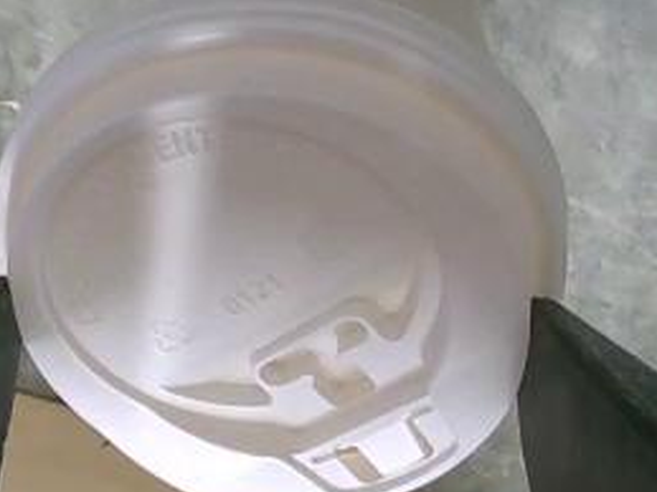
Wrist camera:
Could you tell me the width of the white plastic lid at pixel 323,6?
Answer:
Around 8.3 centimeters.
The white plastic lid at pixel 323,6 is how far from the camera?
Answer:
Around 12.7 centimeters.
